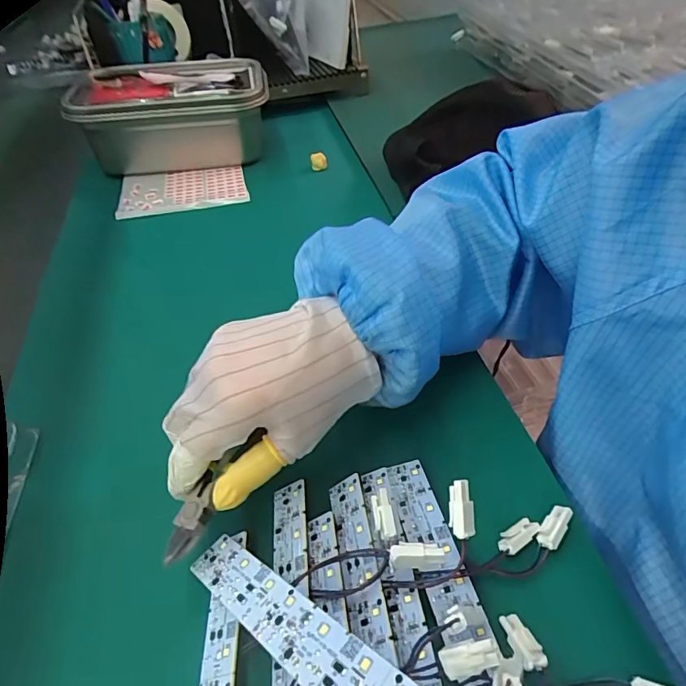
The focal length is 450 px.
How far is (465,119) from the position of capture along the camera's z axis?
1.561 feet

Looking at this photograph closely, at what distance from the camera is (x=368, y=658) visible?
6.33 inches

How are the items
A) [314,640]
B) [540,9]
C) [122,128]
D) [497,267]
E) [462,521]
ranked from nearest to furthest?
1. [314,640]
2. [462,521]
3. [497,267]
4. [122,128]
5. [540,9]

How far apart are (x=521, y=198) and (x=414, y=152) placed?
195 mm

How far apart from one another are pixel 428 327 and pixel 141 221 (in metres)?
0.422

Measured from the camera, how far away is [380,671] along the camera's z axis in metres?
0.155

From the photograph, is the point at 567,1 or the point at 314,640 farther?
the point at 567,1

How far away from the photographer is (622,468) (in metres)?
0.288

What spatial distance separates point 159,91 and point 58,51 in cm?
57.4

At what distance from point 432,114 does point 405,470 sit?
0.395 metres

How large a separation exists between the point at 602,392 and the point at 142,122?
543 mm

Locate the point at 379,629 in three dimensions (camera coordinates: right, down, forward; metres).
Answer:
(0.017, 0.136, 0.216)

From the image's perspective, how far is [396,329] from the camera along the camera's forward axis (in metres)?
0.228

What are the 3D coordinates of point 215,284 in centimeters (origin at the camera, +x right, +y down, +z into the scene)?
(-16.4, -7.6, 58.8)

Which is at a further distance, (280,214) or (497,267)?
(280,214)

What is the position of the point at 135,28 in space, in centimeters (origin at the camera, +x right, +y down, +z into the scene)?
(-28.6, -43.3, 62.7)

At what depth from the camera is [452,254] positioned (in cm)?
29.5

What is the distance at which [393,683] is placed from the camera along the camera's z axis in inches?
5.91

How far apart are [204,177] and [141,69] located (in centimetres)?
15.1

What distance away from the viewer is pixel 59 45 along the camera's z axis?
0.910 m

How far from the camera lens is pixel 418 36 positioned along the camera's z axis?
921 mm

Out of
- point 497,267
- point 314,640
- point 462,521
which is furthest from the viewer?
point 497,267

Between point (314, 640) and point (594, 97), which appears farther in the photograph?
point (594, 97)
